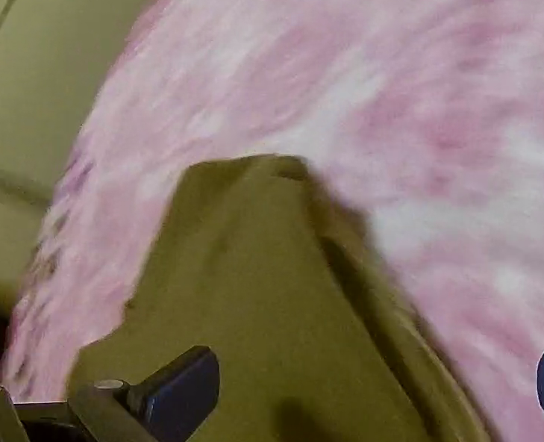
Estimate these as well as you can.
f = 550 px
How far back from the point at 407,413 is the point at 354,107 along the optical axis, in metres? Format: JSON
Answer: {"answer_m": 0.115}
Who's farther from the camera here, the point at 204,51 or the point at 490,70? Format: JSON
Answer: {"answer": "point at 204,51"}
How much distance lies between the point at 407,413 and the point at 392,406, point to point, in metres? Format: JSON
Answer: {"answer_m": 0.007}
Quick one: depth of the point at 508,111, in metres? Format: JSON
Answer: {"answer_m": 0.221}
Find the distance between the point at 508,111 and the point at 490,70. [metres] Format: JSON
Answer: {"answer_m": 0.027}
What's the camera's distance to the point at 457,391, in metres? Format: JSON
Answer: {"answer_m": 0.187}
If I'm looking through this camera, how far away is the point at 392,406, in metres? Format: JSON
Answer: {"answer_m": 0.196}
